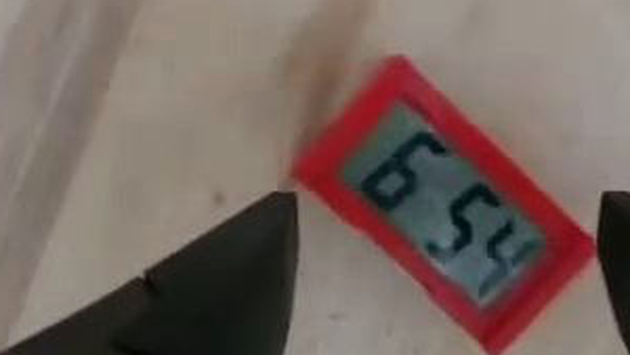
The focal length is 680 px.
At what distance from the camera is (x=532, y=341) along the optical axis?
154 millimetres

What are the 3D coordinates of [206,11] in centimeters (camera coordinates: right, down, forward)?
(-2.2, -3.5, 14.2)

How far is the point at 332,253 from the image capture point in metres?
0.15

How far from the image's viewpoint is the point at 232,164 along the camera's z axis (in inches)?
5.83

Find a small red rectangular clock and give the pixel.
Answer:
(442, 232)

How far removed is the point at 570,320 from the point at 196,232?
86 mm

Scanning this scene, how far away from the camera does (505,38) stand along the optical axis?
0.14 meters

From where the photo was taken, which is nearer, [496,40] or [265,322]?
[265,322]

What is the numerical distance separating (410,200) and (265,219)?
0.04 meters

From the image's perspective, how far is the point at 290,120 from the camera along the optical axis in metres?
0.15

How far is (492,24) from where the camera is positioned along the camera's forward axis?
0.465 feet

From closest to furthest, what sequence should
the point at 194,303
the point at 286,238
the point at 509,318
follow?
the point at 194,303, the point at 286,238, the point at 509,318

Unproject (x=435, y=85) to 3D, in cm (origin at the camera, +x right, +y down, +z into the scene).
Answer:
(2.6, -2.0, 14.4)

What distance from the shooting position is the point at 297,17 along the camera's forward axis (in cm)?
14.2

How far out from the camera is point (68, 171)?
149 millimetres

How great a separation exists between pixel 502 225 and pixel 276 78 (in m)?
0.06

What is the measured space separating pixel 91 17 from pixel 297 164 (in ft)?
0.17

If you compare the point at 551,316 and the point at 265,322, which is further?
the point at 551,316
